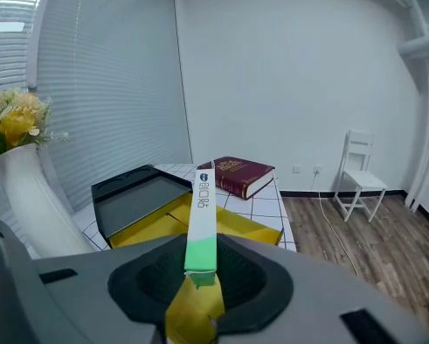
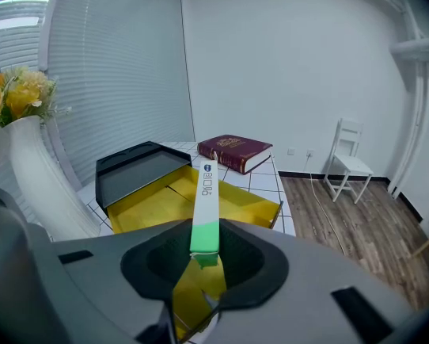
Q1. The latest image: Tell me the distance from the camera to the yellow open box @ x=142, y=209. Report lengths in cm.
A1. 21.9cm

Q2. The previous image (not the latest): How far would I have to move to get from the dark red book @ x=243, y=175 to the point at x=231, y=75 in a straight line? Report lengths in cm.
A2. 112.6cm

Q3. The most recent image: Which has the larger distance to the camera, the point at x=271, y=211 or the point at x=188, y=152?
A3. the point at x=188, y=152

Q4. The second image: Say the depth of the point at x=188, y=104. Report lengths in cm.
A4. 104.8cm

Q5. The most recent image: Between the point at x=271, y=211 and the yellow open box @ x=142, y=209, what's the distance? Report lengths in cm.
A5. 24.3cm

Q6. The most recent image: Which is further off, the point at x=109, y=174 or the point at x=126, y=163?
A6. the point at x=126, y=163

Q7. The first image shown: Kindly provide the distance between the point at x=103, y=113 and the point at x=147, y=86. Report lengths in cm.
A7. 36.6cm

